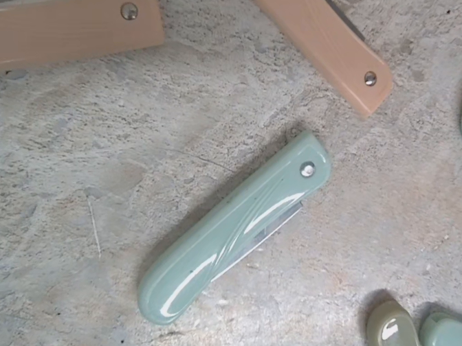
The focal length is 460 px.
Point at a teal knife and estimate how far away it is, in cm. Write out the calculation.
Pixel: (242, 222)
Edges: (140, 311), (324, 149)
Span in pixels = √((324 - 140)² + (311 - 149)²) = 245 px
Actual span ≈ 9.5 cm
Distance from the camera = focal length × actual span / span in pixels = 460 × 9.5 / 245 = 17.8 cm
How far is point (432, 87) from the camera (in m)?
0.208
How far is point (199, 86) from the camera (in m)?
0.184
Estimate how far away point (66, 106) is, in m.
0.173
